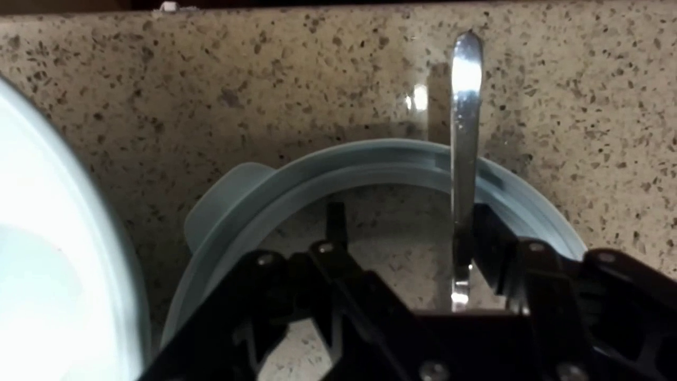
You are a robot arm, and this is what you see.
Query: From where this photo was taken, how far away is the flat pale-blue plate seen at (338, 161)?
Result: 16.2 cm
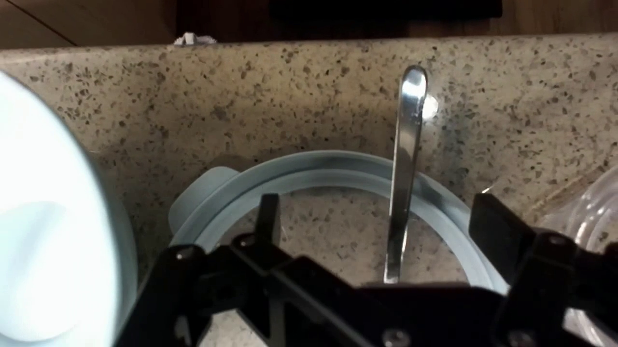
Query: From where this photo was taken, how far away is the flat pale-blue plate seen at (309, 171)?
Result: 18.6 cm
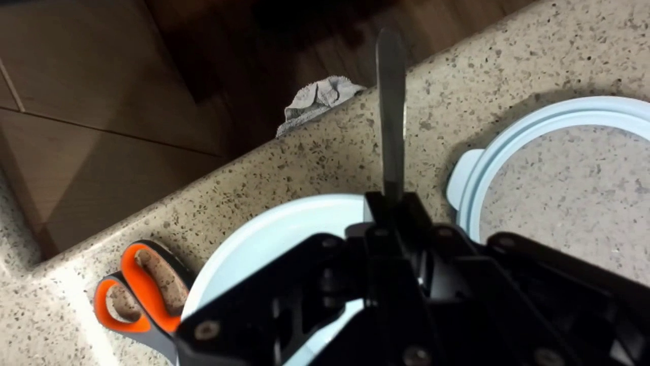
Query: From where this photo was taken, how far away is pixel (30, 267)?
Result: 30.4 cm
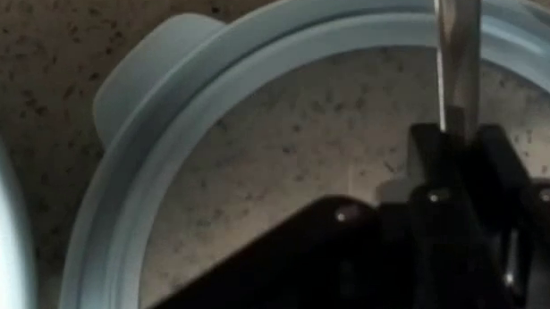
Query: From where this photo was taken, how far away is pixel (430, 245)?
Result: 10.4 cm
